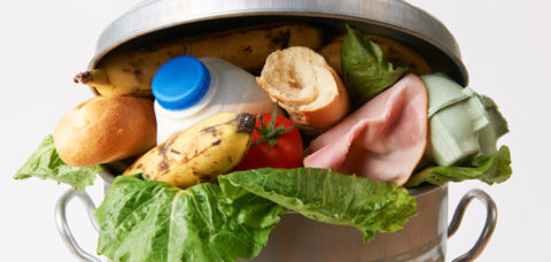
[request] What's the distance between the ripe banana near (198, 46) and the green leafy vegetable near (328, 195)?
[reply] 7.6 inches.
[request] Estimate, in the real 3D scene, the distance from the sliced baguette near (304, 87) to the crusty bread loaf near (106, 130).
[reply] 5.5 inches.
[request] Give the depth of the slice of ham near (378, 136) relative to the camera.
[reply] 21.3 inches.
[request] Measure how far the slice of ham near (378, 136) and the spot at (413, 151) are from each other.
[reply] 1.0 inches.
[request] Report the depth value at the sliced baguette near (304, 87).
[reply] 21.7 inches.
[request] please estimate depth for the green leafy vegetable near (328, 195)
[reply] 19.1 inches.
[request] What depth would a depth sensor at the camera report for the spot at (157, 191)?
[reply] 20.0 inches.
